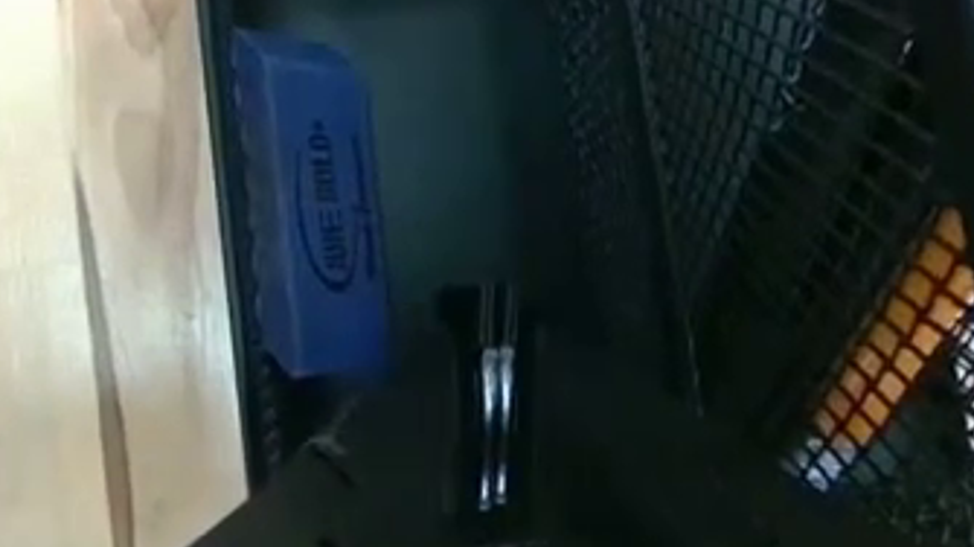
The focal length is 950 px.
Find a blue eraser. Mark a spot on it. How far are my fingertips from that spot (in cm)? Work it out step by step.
Where the fingertips would meet: pixel (513, 377), depth ≈ 10.9 cm
Blue eraser: pixel (312, 242), depth ≈ 13.1 cm
Forward = object depth − fingertip depth = 13.1 − 10.9 = 2.2 cm
Right of the fingertips ≈ -2.5 cm
Down from the fingertips ≈ -1.5 cm
Distance = √(forward² + right² + down²) = √(2.2² + (-2.5)² + (-1.5)²) = 3.7 cm
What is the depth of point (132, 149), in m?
0.15
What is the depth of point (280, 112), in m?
0.13
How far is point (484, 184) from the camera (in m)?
0.15
